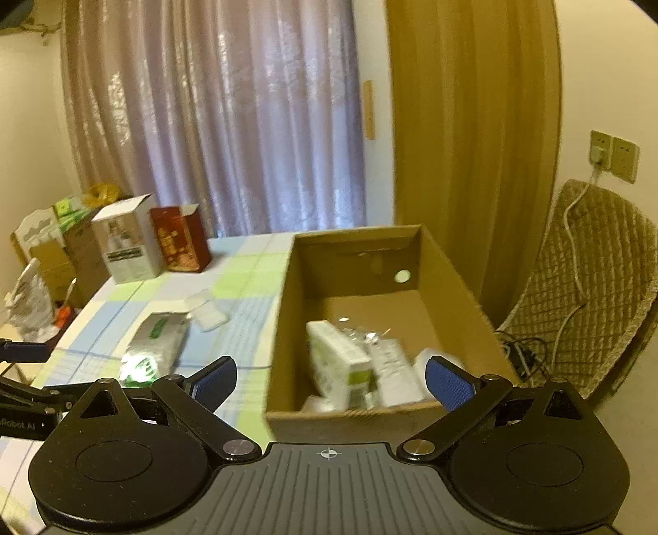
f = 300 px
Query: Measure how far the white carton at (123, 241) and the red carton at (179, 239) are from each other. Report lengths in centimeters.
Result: 15.0cm.
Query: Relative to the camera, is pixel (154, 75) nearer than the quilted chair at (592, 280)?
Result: Nope.
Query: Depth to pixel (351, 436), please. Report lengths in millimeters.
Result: 231mm.
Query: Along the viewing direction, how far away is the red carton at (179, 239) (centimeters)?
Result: 62.7cm.
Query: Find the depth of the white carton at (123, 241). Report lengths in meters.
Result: 0.605m.
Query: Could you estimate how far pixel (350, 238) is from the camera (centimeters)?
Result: 49.1cm.
